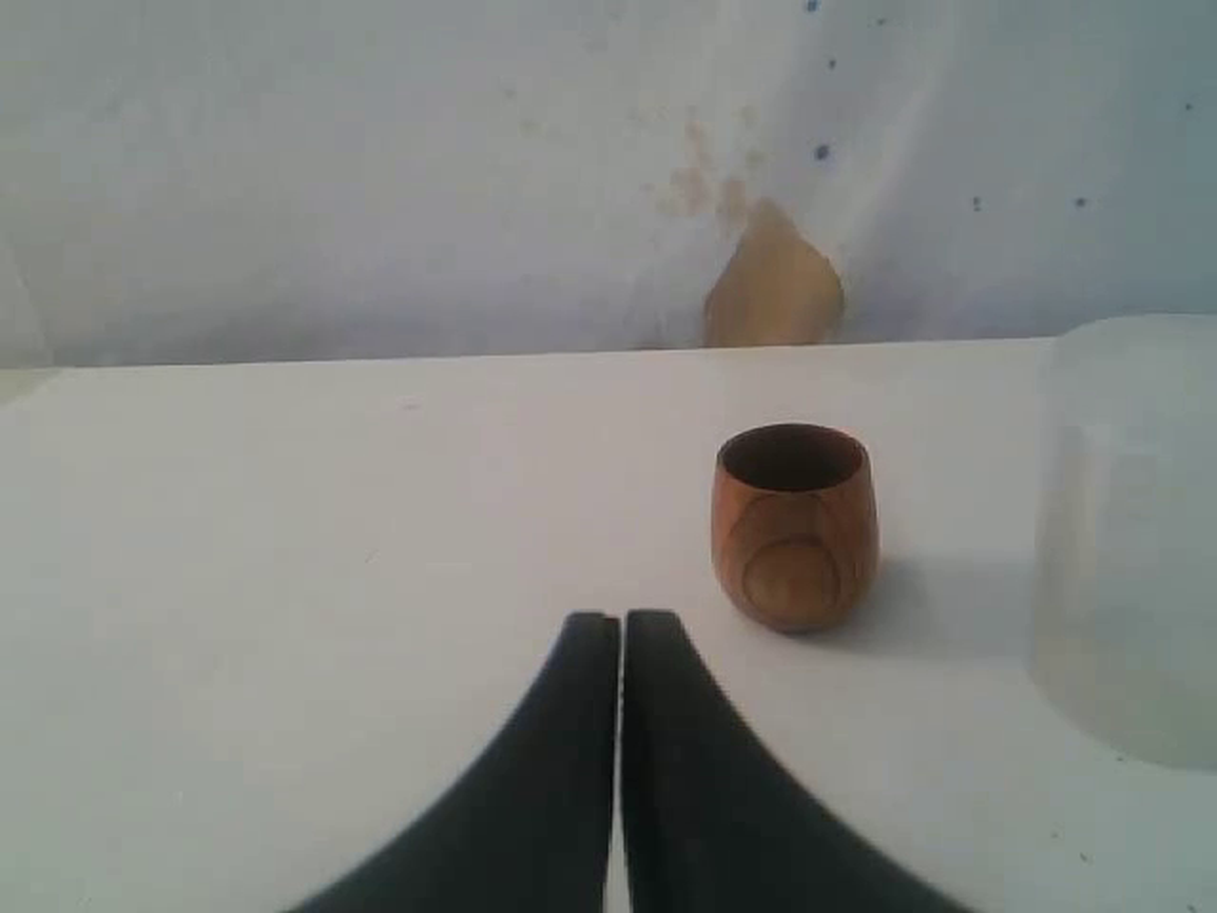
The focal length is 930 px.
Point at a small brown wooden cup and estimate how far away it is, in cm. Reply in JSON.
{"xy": [792, 514], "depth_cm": 38.8}
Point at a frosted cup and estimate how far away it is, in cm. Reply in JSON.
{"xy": [1126, 600], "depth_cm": 41.8}
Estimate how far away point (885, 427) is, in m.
0.598
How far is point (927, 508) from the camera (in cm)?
50.4
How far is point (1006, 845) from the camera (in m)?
0.315
